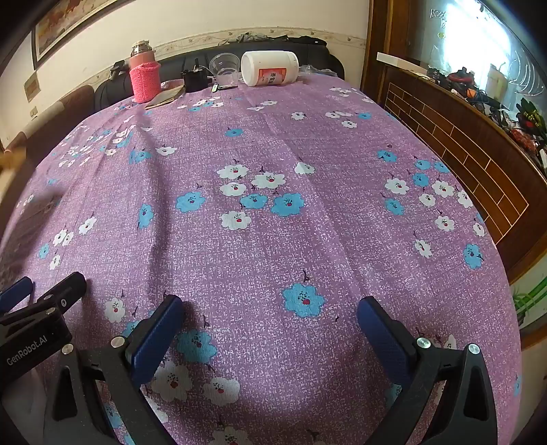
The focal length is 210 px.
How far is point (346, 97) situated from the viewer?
1.041ft

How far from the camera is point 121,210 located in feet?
0.527

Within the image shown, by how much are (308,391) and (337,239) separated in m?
0.097

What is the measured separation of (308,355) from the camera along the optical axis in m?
0.095

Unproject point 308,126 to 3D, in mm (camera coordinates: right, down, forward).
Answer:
(47, -136, 233)

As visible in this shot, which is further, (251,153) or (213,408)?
(251,153)

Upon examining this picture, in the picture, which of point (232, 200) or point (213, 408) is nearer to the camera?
point (213, 408)

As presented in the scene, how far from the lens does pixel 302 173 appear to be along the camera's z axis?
179 millimetres

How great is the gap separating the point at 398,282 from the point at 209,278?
0.121 metres

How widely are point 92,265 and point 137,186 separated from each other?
0.091 m

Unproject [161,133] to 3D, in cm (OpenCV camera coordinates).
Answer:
(-15.5, -14.5, 24.3)

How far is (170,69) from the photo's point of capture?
943 millimetres

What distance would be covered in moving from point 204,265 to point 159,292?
0.035 meters

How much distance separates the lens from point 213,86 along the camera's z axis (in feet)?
1.246

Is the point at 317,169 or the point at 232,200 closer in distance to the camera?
the point at 232,200

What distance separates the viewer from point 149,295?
0.114 m

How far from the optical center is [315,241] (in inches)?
5.40
